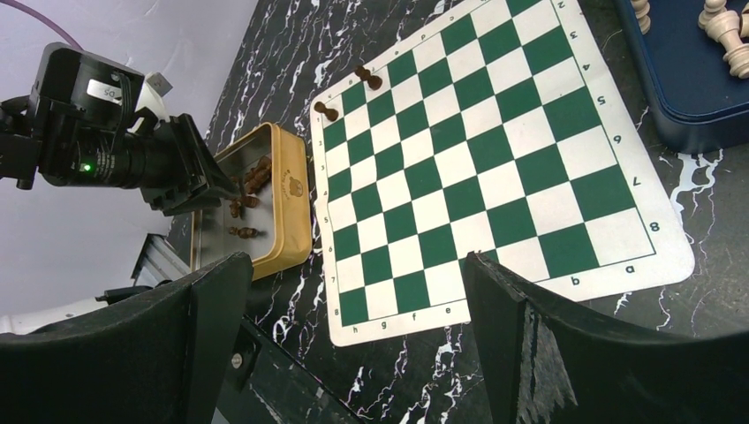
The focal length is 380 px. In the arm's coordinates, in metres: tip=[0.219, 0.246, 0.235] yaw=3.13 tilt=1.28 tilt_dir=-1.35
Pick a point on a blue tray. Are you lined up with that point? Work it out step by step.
Blue tray: pixel (698, 97)
Going straight down, the gripper lands at: (524, 302)
Offset right in the image ≈ 0.143 m
Offset up in the image ≈ 0.135 m
Image right, in the arm's axes = (cos(yaw), sin(yaw)) = (cos(3.13), sin(3.13)) = (-1.000, 0.012)
Image up, in the arm's axes = (-sin(yaw), cos(yaw)) = (-0.012, -1.000)
Move = offset right × image right + offset up × image up = 0.143 × (-1.000, 0.012) + 0.135 × (-0.012, -1.000) = (-0.145, -0.133) m
Target = tip + move = (0.219, 0.246) + (-0.145, -0.133) = (0.074, 0.113) m
Length of the move = √((-0.145)² + (-0.133)²) = 0.197 m
Lined up (within 0.02 m)? 0.197 ≥ 0.02, so no
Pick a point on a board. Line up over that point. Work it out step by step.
Board: pixel (482, 158)
Going straight down, the gripper lands at: (524, 302)
Offset right in the image ≈ -0.020 m
Offset up in the image ≈ 0.137 m
Image right, in the arm's axes = (cos(yaw), sin(yaw)) = (cos(3.13), sin(3.13)) = (-1.000, 0.012)
Image up, in the arm's axes = (-sin(yaw), cos(yaw)) = (-0.012, -1.000)
Move = offset right × image right + offset up × image up = -0.020 × (-1.000, 0.012) + 0.137 × (-0.012, -1.000) = (0.018, -0.137) m
Target = tip + move = (0.219, 0.246) + (0.018, -0.137) = (0.237, 0.109) m
Length of the move = √(0.018² + (-0.137)²) = 0.138 m
Already lined up (within 0.02 m)? 0.138 ≥ 0.02, so no
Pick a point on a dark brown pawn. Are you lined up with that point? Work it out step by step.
Dark brown pawn: pixel (362, 72)
Going straight down, the gripper lands at: (524, 302)
Offset right in the image ≈ -0.136 m
Offset up in the image ≈ 0.270 m
Image right, in the arm's axes = (cos(yaw), sin(yaw)) = (cos(3.13), sin(3.13)) = (-1.000, 0.012)
Image up, in the arm's axes = (-sin(yaw), cos(yaw)) = (-0.012, -1.000)
Move = offset right × image right + offset up × image up = -0.136 × (-1.000, 0.012) + 0.270 × (-0.012, -1.000) = (0.133, -0.272) m
Target = tip + move = (0.219, 0.246) + (0.133, -0.272) = (0.352, -0.026) m
Length of the move = √(0.133² + (-0.272)²) = 0.303 m
Lined up (within 0.02 m)? 0.303 ≥ 0.02, so no
